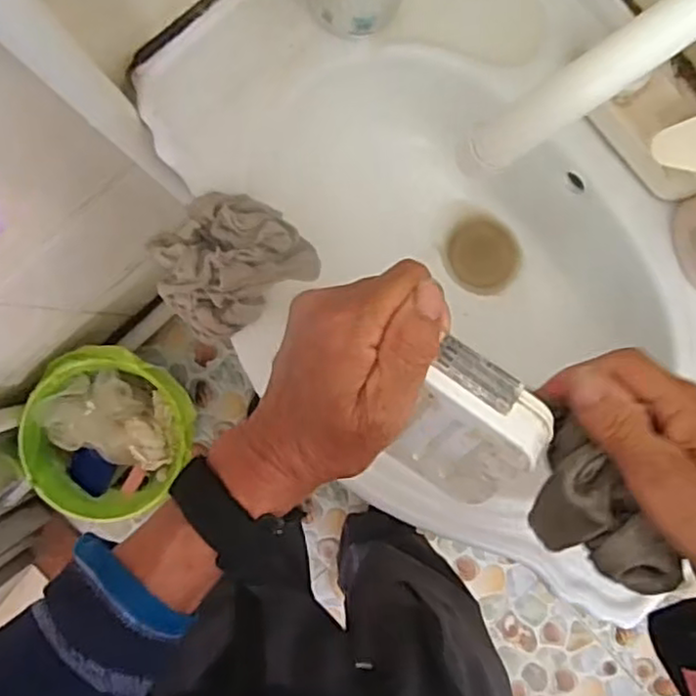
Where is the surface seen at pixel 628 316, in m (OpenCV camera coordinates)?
(0.239, -0.027, 0.581)

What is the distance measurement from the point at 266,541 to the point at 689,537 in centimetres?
47.1

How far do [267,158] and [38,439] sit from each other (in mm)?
694

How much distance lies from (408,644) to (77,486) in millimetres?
734

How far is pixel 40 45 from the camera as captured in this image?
382mm

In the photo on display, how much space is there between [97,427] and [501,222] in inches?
27.29

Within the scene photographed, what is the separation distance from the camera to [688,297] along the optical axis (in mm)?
549

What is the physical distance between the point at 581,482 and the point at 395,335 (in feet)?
0.40

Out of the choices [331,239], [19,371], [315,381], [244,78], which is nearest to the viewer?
[315,381]

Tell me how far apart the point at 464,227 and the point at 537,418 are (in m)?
0.38

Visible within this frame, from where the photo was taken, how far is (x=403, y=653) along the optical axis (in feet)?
1.70

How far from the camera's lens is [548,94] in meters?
0.30

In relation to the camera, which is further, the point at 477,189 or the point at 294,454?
the point at 477,189

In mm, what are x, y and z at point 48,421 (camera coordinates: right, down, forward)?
(-453, 111, 1027)

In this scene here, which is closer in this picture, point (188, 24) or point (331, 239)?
point (188, 24)

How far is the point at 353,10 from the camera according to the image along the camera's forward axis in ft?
1.58

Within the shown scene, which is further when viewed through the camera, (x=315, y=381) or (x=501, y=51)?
(x=501, y=51)

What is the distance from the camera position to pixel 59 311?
0.99 meters

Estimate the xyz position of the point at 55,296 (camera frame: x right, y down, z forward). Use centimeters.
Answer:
(-41.6, -7.3, 96.7)

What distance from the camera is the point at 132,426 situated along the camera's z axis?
1042mm

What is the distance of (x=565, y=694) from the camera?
1363mm

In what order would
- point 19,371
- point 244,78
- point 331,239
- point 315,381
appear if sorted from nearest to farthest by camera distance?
point 315,381 < point 244,78 < point 331,239 < point 19,371

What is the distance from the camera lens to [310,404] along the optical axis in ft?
1.03
